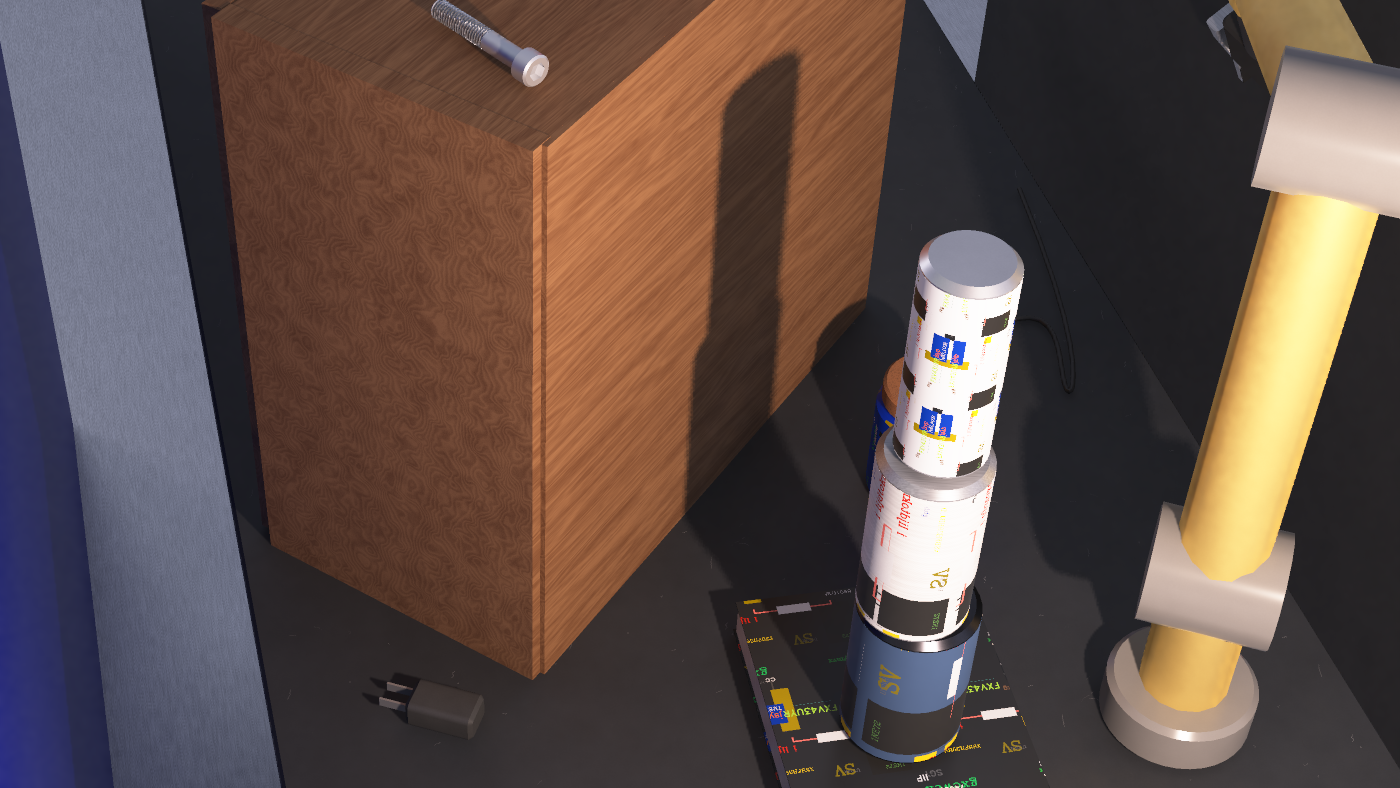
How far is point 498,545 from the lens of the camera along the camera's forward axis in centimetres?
136.7

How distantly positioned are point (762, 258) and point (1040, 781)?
38.1cm

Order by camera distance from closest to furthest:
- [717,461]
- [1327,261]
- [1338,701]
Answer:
[1327,261] → [1338,701] → [717,461]

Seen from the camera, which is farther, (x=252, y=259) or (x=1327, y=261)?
(x=252, y=259)

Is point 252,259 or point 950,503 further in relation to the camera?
point 252,259

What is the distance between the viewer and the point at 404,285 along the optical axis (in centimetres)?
127.0

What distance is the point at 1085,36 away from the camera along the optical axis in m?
2.223

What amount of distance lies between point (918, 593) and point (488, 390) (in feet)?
0.876

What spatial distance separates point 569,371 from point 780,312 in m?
0.300

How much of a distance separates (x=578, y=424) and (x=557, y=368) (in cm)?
6.6

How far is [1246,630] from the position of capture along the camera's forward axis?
1.323 meters

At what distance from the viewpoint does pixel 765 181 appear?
1435 mm

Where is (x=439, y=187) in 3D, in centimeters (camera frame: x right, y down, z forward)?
(-13.8, -11.0, 120.6)

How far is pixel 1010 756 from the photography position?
4.505ft

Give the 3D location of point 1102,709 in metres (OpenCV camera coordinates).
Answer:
(0.253, 0.198, 1.428)

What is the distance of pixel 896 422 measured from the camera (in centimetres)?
121.3

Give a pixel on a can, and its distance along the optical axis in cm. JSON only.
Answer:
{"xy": [907, 689], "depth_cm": 131.4}

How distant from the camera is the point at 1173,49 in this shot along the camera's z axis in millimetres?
2044
